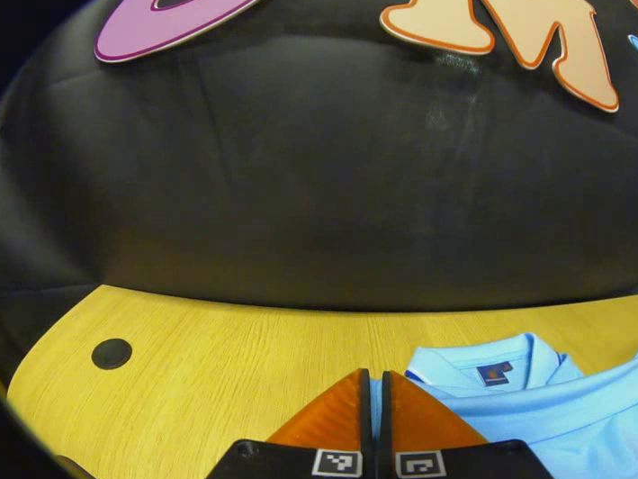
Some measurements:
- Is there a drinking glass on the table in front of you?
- No, there isn't one in view.
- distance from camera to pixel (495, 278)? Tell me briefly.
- It's about 286 mm away.
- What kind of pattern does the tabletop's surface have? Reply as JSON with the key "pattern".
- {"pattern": "wood grain"}
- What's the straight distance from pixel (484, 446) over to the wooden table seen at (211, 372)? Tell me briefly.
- Close to 232 mm.
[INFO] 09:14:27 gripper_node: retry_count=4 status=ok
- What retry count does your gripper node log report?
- The log reports a retry count of 4.
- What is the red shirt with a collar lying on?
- The shirt is light blue; it's on the wooden table.
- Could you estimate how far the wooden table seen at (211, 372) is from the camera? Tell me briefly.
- That's 222 mm.
